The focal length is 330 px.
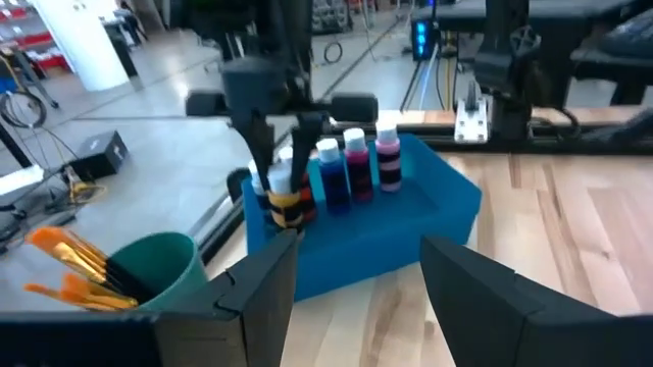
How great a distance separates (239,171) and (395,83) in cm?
317.5

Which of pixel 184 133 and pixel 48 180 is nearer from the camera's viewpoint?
pixel 48 180

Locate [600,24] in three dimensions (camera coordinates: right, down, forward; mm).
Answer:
(553, -330, 668)

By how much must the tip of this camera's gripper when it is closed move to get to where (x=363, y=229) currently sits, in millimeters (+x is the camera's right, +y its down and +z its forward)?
(35, 37, 322)

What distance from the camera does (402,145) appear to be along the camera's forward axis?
1.626 ft

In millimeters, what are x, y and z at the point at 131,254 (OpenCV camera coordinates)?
(-169, 58, 279)

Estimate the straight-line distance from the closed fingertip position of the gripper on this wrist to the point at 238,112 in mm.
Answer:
227

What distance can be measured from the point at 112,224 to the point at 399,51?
3872 mm

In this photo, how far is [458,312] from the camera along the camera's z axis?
8.1 cm

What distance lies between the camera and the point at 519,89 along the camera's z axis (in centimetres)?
46.3

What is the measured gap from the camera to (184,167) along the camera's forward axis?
8.604ft

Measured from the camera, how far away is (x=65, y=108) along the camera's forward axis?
4651 mm

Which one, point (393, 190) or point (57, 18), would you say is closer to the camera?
point (393, 190)

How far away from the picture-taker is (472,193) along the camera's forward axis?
359 millimetres

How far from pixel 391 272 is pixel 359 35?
557.8cm

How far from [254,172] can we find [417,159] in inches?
9.11

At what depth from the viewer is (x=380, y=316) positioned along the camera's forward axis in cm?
32.2

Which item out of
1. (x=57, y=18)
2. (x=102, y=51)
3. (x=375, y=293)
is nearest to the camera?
(x=375, y=293)

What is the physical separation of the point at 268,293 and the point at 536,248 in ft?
1.228

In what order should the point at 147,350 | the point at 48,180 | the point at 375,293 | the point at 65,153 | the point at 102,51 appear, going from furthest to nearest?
the point at 102,51, the point at 65,153, the point at 48,180, the point at 375,293, the point at 147,350

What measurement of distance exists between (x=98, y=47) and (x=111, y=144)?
302.8 cm

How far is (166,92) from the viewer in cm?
457.7

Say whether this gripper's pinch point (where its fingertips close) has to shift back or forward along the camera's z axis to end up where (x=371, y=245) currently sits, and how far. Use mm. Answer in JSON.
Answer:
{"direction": "forward", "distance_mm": 221}

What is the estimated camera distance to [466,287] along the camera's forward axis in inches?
3.03

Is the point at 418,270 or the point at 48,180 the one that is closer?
the point at 418,270

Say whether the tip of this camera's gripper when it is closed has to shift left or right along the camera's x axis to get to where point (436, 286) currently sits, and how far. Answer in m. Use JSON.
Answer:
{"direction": "right", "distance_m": 0.020}

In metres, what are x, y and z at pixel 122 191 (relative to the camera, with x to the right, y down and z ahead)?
(-1.546, 0.034, 2.457)
